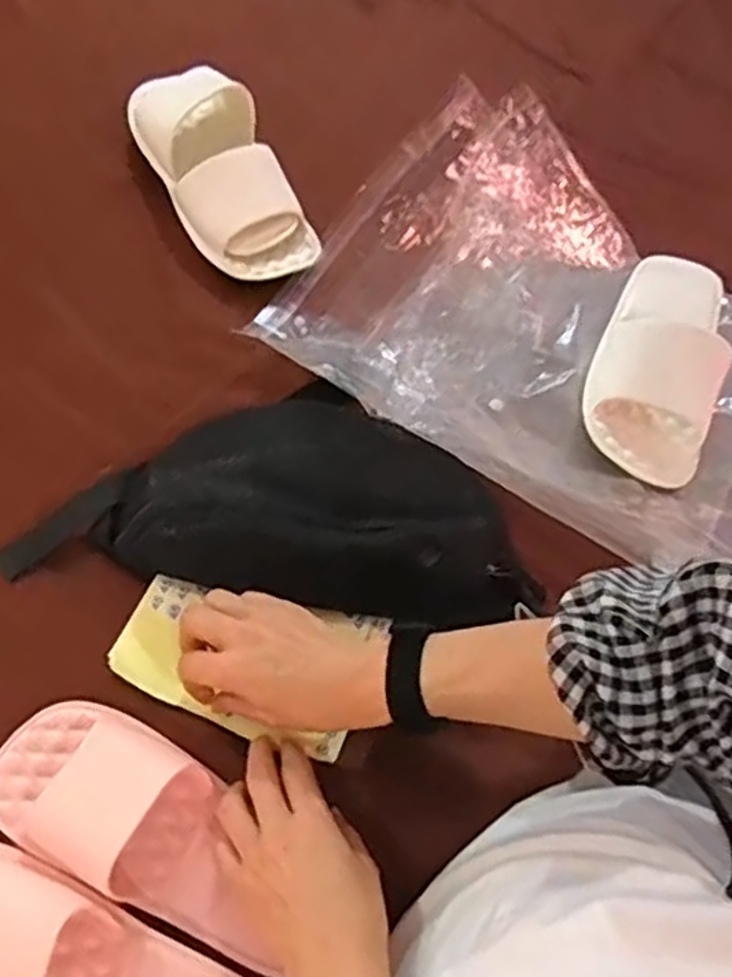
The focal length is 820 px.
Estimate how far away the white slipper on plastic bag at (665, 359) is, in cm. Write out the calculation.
Edge pixels: (696, 263), (627, 475)
True span ≈ 18.0 cm
Apparent span = √((696 − 627)² + (475 − 263)²) = 223 px
Distance = focal length × true span ÷ apparent span = 820 × 18.0 ÷ 223 = 66.2 cm
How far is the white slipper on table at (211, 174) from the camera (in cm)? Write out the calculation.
Edge pixels: (172, 74), (269, 281)
True span ≈ 20.3 cm
Apparent span = √((269 − 172)² + (281 − 74)²) = 229 px
Distance = focal length × true span ÷ apparent span = 820 × 20.3 ÷ 229 = 72.7 cm
